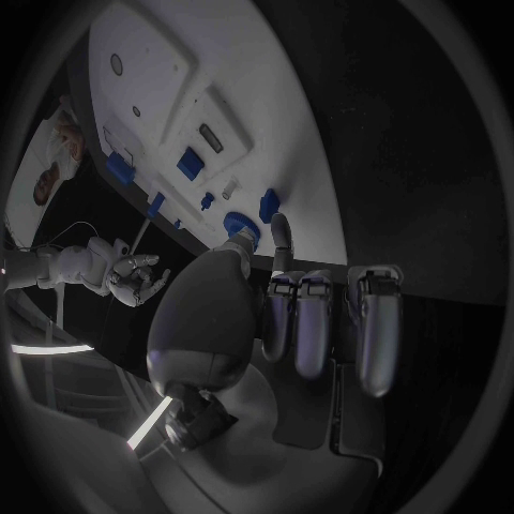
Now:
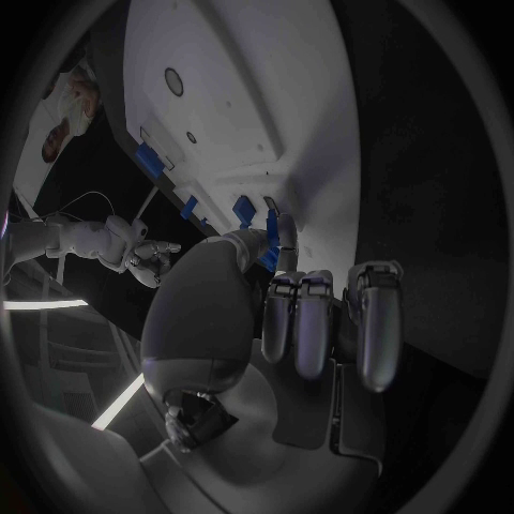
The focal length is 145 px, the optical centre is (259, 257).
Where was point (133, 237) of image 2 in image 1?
[114, 256]
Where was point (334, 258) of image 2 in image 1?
[304, 182]
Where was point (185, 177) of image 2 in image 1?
[151, 174]
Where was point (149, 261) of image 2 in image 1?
[129, 279]
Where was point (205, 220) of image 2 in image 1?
[178, 222]
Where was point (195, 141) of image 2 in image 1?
[139, 114]
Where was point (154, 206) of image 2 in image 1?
[147, 239]
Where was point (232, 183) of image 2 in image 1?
[175, 140]
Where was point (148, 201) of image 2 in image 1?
[140, 235]
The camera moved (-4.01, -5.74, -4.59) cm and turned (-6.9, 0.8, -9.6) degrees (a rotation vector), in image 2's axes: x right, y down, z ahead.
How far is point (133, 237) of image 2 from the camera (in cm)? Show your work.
Match in image 1: (114, 256)
Lens distortion: too large to triangulate
Estimated depth ≈ 29.6 cm
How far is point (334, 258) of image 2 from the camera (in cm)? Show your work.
Match in image 1: (304, 182)
Lens distortion: too large to triangulate
Estimated depth ≈ 15.1 cm
